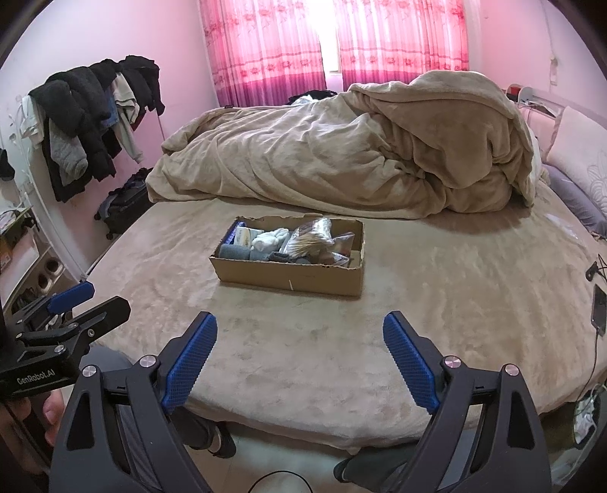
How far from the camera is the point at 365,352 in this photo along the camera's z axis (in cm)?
30.0

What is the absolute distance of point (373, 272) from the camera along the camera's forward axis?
41.0 centimetres

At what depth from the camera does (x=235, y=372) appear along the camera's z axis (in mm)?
300

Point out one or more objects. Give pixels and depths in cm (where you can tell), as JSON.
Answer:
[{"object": "dark suitcase", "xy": [125, 206], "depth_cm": 123.1}, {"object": "grey cloth", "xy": [235, 252], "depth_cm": 37.5}, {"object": "clothes rack", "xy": [90, 121]}]

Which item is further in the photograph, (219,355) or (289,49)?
(289,49)

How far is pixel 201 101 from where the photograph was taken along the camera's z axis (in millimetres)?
2251

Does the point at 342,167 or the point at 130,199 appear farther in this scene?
the point at 130,199

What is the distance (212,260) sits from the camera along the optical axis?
0.38 meters

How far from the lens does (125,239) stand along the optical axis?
0.60 m

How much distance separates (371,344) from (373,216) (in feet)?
1.05

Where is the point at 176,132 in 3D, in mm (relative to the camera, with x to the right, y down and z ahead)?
(-459, -435, 710)

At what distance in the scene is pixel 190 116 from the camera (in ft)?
6.98

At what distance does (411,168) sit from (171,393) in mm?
603

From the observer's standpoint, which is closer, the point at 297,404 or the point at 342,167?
the point at 297,404

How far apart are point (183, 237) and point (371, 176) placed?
19.12 inches

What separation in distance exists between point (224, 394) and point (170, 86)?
2683 mm

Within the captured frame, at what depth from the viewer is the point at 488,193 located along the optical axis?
0.47m

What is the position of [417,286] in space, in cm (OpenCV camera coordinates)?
(20.6, 6.6, 37.1)
